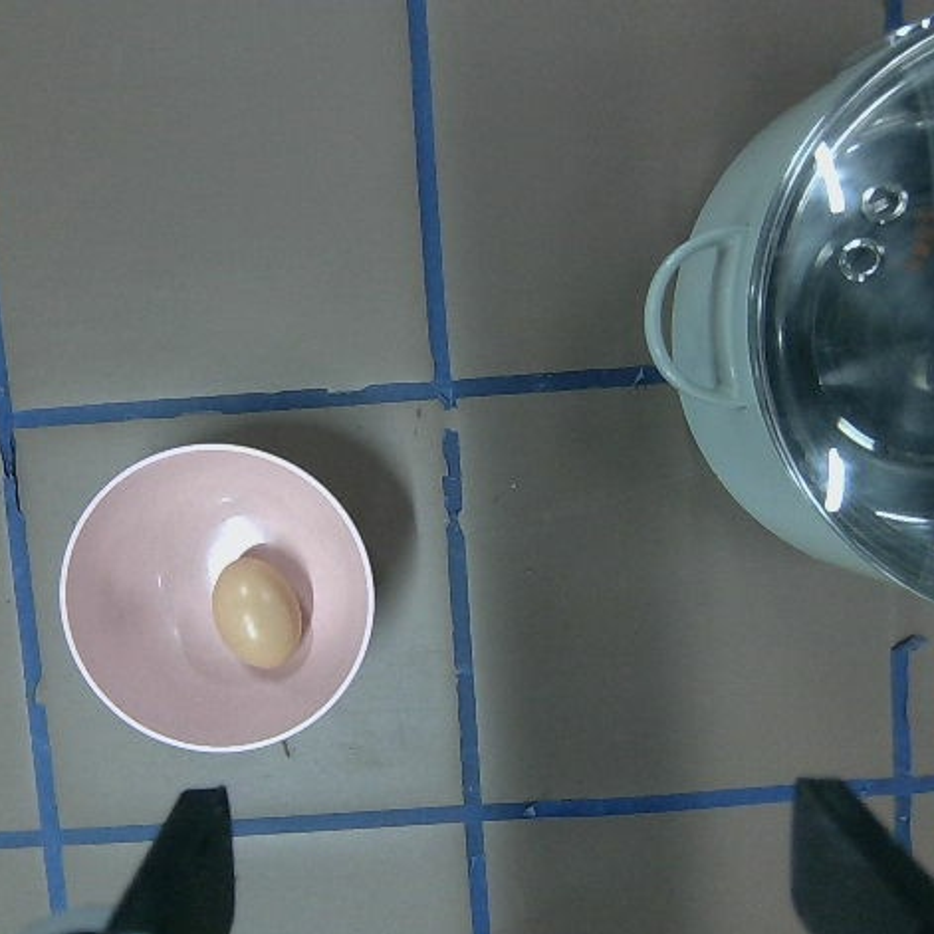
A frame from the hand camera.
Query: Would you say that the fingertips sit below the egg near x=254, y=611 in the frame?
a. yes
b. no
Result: a.
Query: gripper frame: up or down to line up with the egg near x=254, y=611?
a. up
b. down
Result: b.
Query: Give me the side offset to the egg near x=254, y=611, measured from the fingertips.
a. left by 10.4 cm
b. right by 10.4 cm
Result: a.
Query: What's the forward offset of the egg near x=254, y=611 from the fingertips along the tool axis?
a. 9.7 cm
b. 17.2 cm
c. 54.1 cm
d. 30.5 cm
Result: d.
